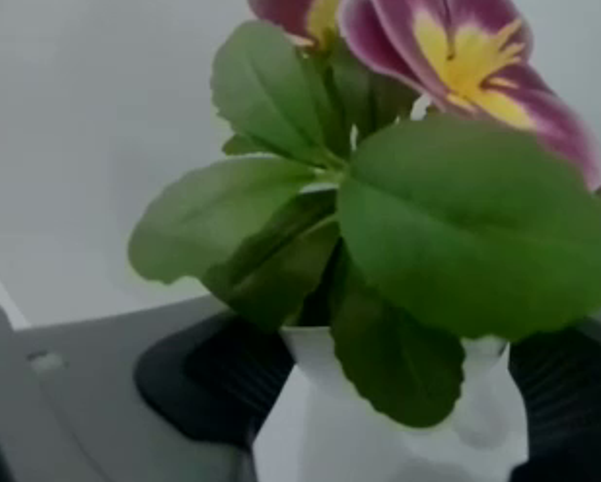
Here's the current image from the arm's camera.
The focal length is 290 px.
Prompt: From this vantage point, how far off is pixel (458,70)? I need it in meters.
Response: 0.065 m.

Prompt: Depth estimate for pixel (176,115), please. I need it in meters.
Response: 0.327 m.

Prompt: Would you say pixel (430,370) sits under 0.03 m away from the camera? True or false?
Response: False.

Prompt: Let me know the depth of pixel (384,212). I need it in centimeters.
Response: 6.8 cm.

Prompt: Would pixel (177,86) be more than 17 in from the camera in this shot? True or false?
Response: False.

